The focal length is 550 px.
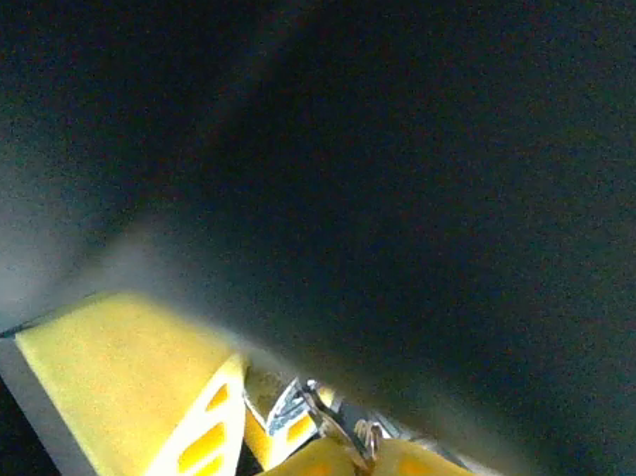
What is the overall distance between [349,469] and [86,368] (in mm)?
44

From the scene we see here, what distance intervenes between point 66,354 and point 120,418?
0.01 m

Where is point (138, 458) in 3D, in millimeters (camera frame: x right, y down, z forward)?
(-27, 34, 85)

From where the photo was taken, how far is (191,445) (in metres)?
0.09

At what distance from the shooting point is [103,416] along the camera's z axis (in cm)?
8.7

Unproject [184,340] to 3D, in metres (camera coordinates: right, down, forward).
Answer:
(-0.020, 0.015, 0.082)

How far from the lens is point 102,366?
87 mm

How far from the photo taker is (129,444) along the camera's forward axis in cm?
8.5

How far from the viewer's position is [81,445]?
8.8 centimetres

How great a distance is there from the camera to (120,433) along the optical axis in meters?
0.09

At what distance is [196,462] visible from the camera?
0.308 feet

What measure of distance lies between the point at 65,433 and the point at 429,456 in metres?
0.06

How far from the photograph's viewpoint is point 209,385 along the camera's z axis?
8.3 centimetres
